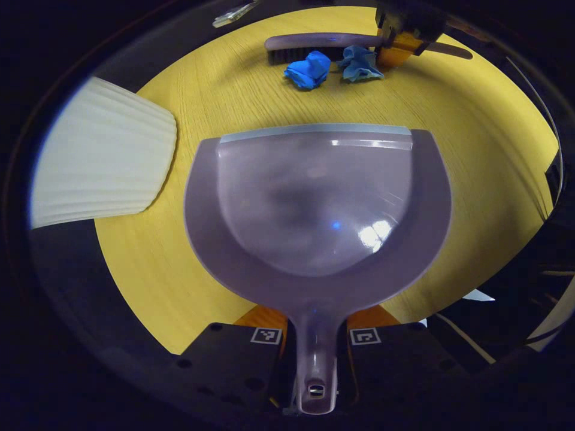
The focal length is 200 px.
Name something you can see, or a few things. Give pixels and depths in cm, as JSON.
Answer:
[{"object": "dustpan", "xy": [317, 209], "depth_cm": 13.2}]

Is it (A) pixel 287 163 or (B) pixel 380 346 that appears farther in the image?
(A) pixel 287 163

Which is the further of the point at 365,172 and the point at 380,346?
the point at 365,172

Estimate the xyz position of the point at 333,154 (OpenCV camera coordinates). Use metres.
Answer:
(0.032, -0.050, 0.127)

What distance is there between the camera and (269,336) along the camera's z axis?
70mm

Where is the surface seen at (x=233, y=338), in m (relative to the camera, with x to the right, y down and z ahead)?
(-0.028, 0.063, 0.067)

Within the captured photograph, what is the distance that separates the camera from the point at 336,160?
0.416ft

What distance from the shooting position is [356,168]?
12.5cm

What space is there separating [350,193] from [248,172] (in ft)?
0.26

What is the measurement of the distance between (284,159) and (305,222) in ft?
0.18

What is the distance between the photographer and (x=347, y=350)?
0.202ft

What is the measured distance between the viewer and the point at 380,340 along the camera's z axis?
0.189 feet

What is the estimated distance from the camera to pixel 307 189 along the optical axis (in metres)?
0.13

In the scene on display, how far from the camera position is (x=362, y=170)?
12.5 cm

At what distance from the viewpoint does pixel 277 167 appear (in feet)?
0.44

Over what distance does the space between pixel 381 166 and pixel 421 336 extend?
126 millimetres

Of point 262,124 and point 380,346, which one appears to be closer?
point 380,346
